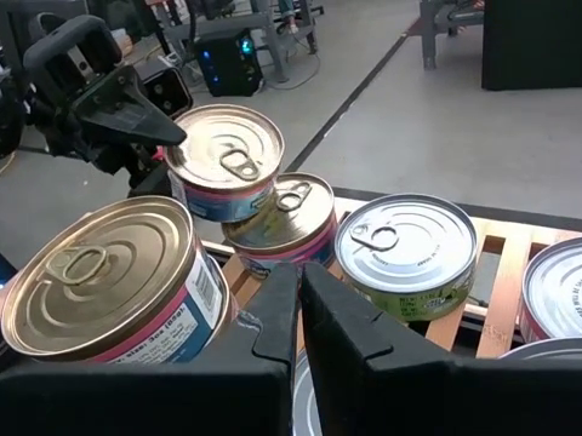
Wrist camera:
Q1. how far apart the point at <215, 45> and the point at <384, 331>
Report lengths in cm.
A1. 356.2 cm

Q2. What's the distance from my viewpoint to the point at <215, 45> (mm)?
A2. 3248 mm

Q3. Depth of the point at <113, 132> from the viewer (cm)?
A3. 27.2 cm

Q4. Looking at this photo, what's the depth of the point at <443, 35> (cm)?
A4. 336.3 cm

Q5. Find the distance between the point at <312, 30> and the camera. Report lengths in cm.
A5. 360.8 cm

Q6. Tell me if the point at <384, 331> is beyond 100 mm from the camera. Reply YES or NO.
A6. NO

